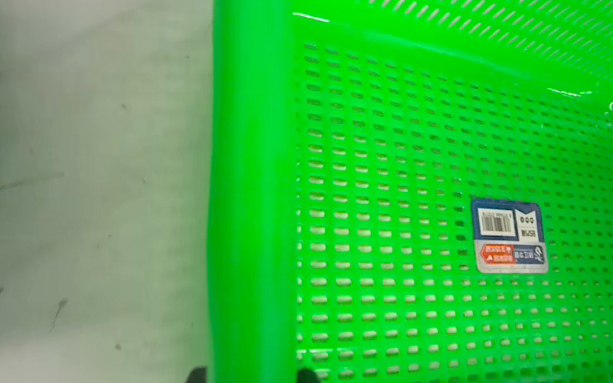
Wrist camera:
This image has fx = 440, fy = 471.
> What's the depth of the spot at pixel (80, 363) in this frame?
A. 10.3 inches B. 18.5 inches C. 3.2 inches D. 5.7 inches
D
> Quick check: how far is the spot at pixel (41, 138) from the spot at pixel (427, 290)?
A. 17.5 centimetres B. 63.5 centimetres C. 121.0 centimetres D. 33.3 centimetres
A
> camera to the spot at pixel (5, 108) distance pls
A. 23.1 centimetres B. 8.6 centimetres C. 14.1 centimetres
C
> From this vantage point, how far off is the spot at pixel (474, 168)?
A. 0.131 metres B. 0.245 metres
B
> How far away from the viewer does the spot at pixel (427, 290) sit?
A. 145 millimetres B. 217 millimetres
B
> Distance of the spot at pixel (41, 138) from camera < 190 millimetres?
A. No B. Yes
B
